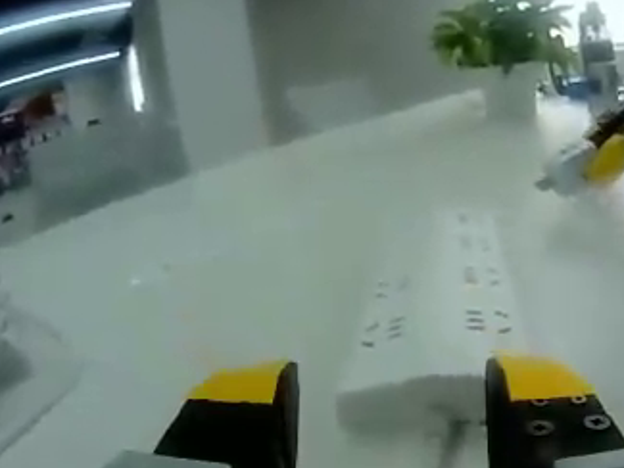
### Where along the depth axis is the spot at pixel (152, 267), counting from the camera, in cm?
42.8cm or so.

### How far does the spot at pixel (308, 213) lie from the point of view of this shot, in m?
It's 0.489m away.

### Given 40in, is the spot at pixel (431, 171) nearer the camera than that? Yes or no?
Yes

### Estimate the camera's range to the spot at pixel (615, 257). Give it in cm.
The depth is 22.9cm.

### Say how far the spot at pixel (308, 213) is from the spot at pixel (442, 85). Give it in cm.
Close to 219.1cm.

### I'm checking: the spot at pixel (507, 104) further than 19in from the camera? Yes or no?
Yes

